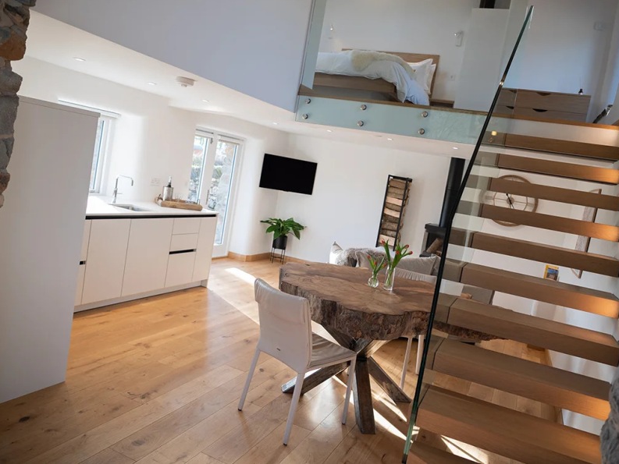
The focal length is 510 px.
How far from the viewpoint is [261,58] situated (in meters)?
4.42

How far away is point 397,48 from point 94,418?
6.65 m

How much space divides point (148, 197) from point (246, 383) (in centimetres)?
348

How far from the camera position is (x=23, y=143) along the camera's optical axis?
8.98 ft

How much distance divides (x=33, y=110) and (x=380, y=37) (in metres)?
5.94

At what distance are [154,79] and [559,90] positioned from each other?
16.0 feet

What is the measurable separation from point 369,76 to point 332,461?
387 centimetres

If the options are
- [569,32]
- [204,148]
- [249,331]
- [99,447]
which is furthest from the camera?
[204,148]

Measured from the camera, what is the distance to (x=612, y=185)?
364cm

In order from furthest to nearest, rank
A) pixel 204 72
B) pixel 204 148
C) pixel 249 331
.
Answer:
1. pixel 204 148
2. pixel 249 331
3. pixel 204 72

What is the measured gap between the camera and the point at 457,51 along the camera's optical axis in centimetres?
726

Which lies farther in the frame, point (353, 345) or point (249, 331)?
point (249, 331)

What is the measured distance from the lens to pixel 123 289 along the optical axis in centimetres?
491

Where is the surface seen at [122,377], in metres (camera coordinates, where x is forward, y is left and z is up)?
(3.46, 1.25, -0.97)

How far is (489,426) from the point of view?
2.29m

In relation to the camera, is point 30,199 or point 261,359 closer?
point 30,199

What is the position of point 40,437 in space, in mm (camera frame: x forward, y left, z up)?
(2626, 1364, -1044)

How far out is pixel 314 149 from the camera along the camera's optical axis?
8.69 metres

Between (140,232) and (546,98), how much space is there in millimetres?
4577

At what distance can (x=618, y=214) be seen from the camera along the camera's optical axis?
3287mm

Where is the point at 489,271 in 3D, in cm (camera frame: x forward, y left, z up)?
(293, -103, -23)

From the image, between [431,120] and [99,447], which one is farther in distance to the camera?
[431,120]

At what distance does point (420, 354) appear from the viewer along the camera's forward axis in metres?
3.94
